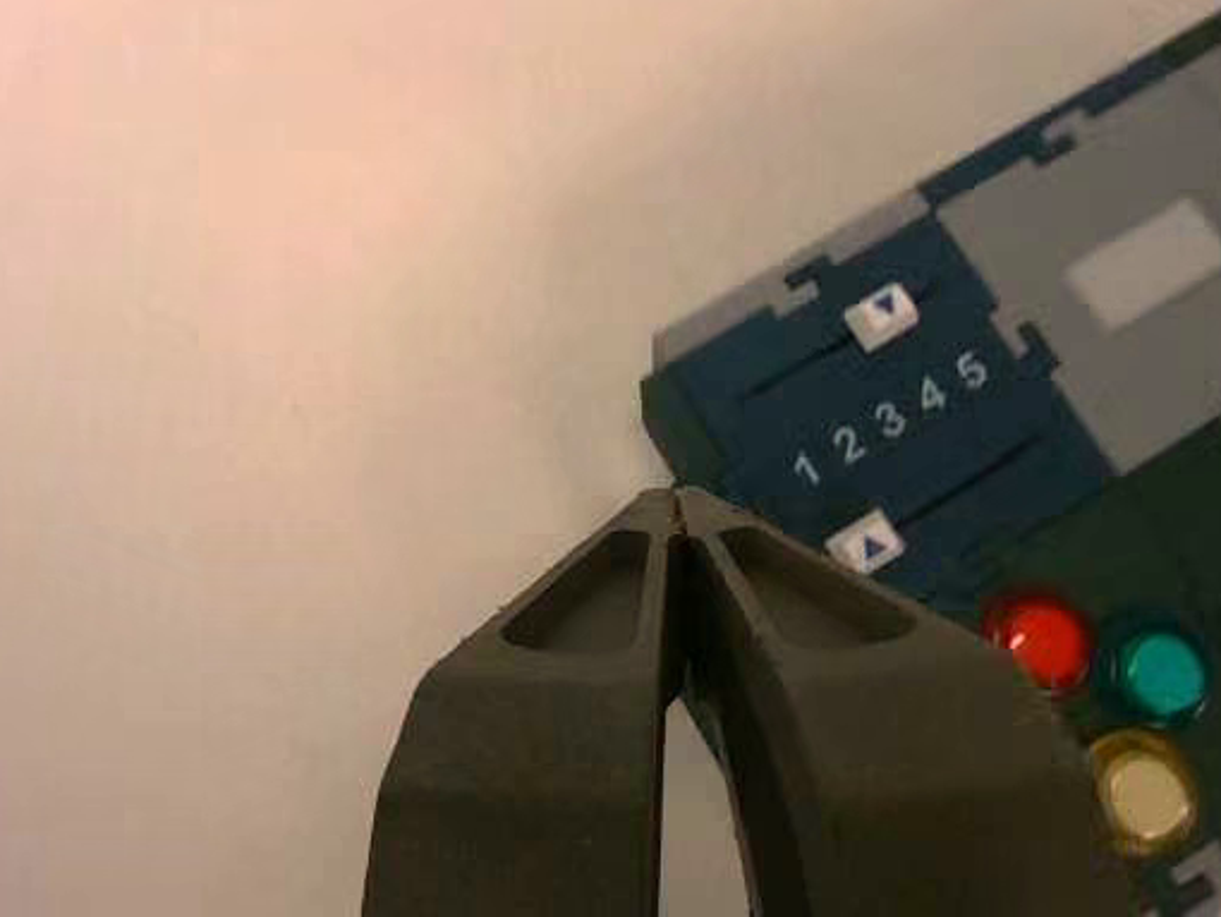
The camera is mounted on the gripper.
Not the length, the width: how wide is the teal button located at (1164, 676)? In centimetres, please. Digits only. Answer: 2.4
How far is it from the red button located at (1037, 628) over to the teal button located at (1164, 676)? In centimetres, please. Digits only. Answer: 3.6
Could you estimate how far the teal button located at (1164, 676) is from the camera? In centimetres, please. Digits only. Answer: 28.8
